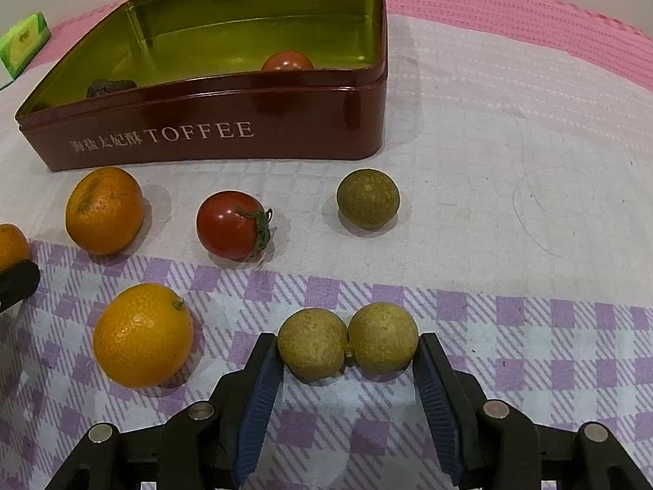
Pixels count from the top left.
**Not the length, the width: how wide is the single greenish-brown longan @ (367, 198)?
a) 26 millimetres
b) 8 millimetres
c) 14 millimetres**
a

**What's the depth of the single greenish-brown longan @ (367, 198) in this frame?
a) 204 millimetres
b) 309 millimetres
c) 134 millimetres**
c

**Which object has the greater depth, the dark blemish @ (86, 198) or the smooth bright orange mandarin @ (142, 334)?
a) the dark blemish
b) the smooth bright orange mandarin**
a

**What distance separates the green stalk @ (262, 226) from the camera?
a) 191 millimetres
b) 396 millimetres
c) 132 millimetres
d) 275 millimetres**
c

